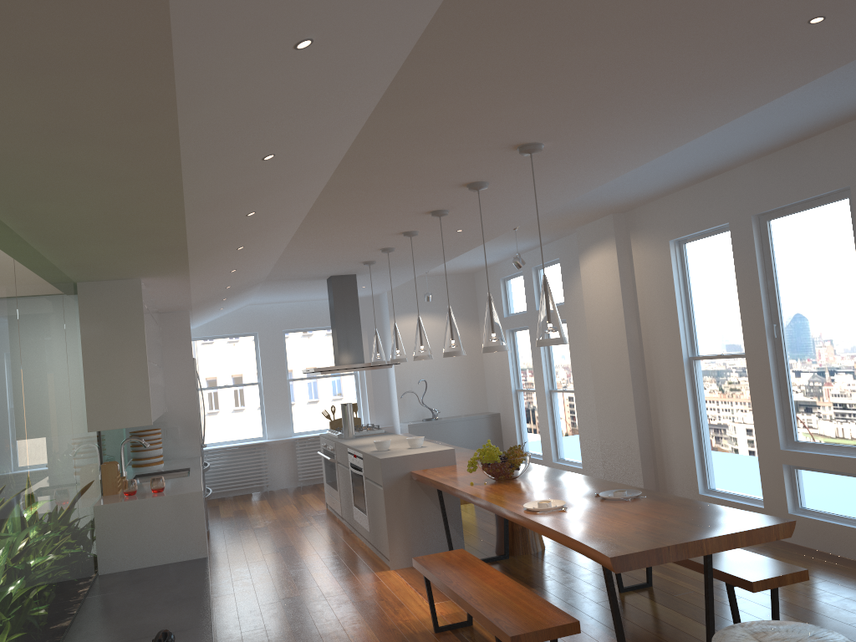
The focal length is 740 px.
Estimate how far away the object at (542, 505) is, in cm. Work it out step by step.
Opposite edges: (524, 508), (565, 502)
Actual size ≈ 22.0 cm
Size in the image = √((565 - 524)² + (508 - 502)²) = 41 px
Depth = focal length · actual size / size in the image = 740 · 22.0 / 41 = 397.1 cm
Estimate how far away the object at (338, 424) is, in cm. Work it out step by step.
Opposite edges: (329, 425), (362, 424)
Actual size ≈ 37.3 cm
Size in the image = √((362 - 329)² + (425 - 424)²) = 33 px
Depth = focal length · actual size / size in the image = 740 · 37.3 / 33 = 836.4 cm
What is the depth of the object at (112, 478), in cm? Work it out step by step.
Opposite edges: (110, 461), (112, 495)
Actual size ≈ 24.3 cm
Size in the image = √((112 - 110)² + (495 - 461)²) = 34 px
Depth = focal length · actual size / size in the image = 740 · 24.3 / 34 = 528.9 cm
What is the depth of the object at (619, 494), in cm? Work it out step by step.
Opposite edges: (597, 494), (643, 495)
Actual size ≈ 24.0 cm
Size in the image = √((643 - 597)² + (495 - 494)²) = 46 px
Depth = focal length · actual size / size in the image = 740 · 24.0 / 46 = 386.1 cm
